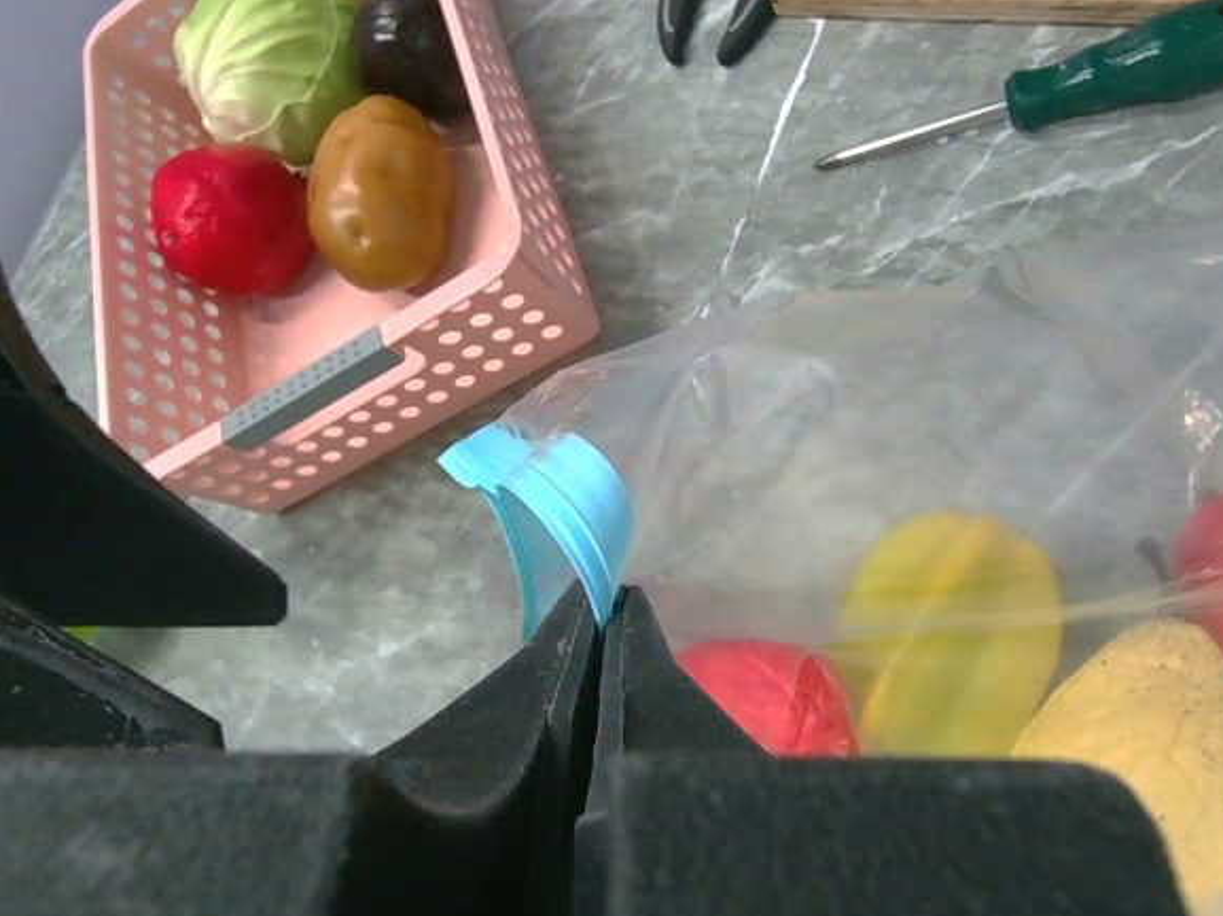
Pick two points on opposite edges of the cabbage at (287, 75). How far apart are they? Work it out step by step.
Real span ≈ 8.6 cm
Edge pixels: (181, 75), (359, 75)
Span in the image = 359 − 181 = 178 px
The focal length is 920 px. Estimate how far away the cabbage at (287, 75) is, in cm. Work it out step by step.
Depth = focal length × real span ÷ span in the image = 920 × 8.6 ÷ 178 = 44.4 cm
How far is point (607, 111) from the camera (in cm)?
42.8
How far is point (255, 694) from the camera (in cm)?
42.1
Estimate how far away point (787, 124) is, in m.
0.383
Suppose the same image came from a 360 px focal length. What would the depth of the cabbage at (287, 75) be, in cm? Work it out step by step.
Depth = focal length × real span ÷ span in the image = 360 × 8.6 ÷ 178 = 17.4 cm
